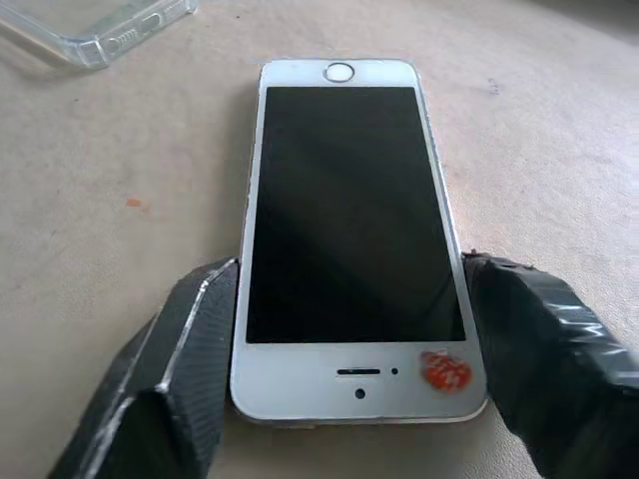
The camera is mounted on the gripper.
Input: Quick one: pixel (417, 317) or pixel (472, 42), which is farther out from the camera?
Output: Pixel (472, 42) is further away.
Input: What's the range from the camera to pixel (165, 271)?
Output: Depth: 0.110 meters.
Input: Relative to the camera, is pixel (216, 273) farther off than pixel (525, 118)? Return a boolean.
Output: False
